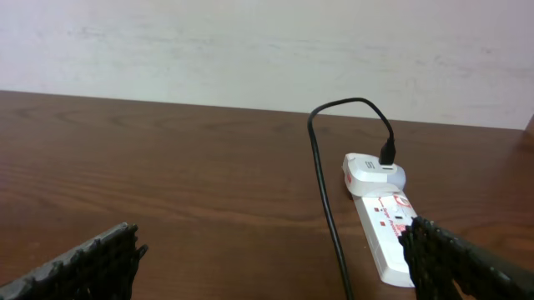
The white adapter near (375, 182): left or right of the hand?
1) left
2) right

2

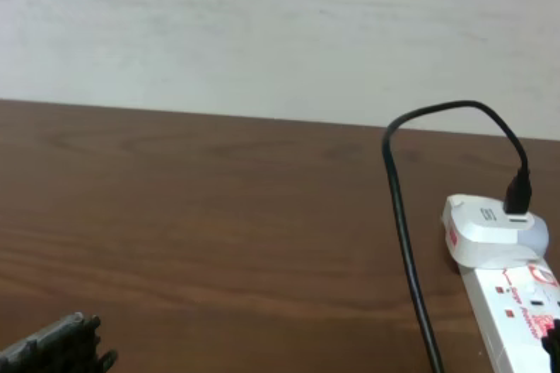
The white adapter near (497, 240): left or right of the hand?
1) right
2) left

1

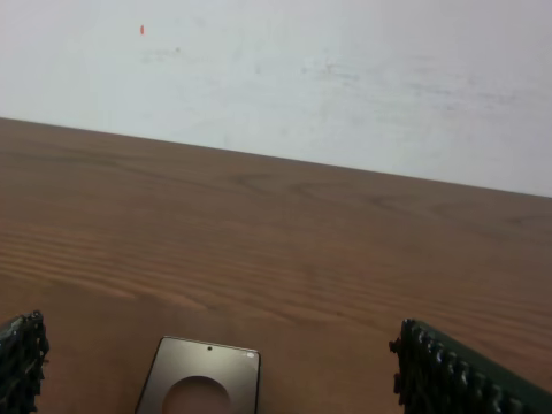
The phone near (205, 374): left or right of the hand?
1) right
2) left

2

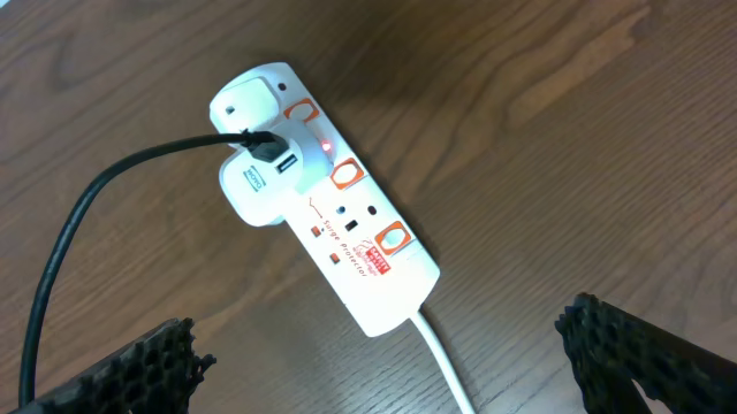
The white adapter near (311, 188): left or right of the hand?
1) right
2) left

2

